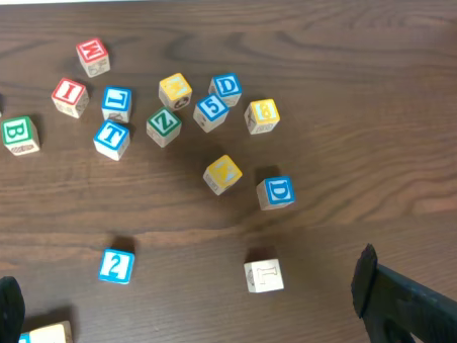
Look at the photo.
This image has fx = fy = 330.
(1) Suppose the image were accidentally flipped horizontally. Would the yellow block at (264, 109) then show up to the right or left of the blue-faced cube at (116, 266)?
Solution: Left.
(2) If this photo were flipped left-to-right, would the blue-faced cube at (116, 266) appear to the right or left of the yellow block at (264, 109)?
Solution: Right.
